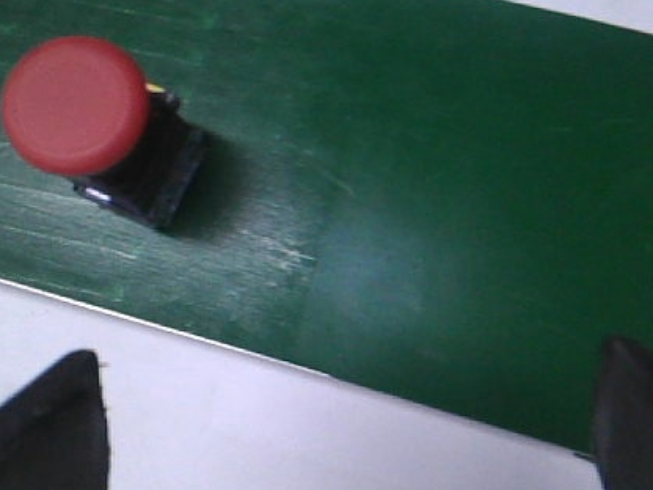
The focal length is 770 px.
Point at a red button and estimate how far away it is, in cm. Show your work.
Position in the image: (76, 107)
Opposite edges: (2, 106), (148, 106)
Size in pixels = 148 - 2 = 146 px
True size ~ 3.6 cm
Depth = focal length * true size / size in pixels = 770 * 3.6 / 146 = 19.0 cm
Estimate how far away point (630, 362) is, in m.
0.10
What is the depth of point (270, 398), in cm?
32.2
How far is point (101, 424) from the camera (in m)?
0.11
